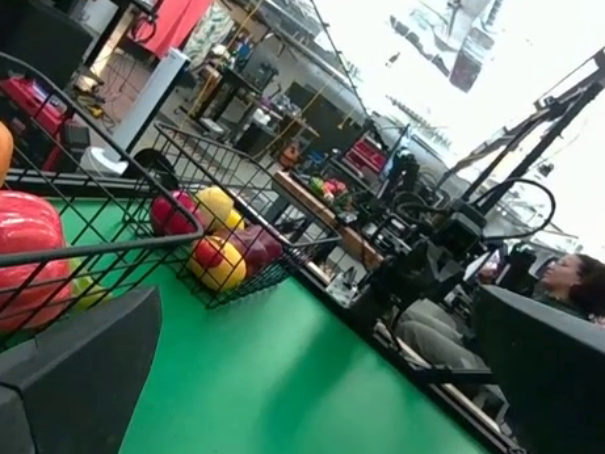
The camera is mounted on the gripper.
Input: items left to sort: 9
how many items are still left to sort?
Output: 9 items
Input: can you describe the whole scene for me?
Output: a tilted view from a gripper over a green tabletop, with black wire baskets holding colourful fruit and vegetables on the left. another robot arm or similar black equipment is mounted along the table's edge, and a person is sitting off to the right. behind it all is a cluttered workshop with bright lights overhead.
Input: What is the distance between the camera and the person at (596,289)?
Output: About 1.90m
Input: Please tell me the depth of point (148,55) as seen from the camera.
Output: About 4.88m
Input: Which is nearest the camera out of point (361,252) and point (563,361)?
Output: Point (563,361)
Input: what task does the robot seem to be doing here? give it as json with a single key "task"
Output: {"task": "picking or sorting fruit and vegetables between wire baskets"}
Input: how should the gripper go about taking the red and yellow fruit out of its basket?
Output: come in from above with the jaws open, grip it gently around the sides and lift it straight up clear of the wire rim.
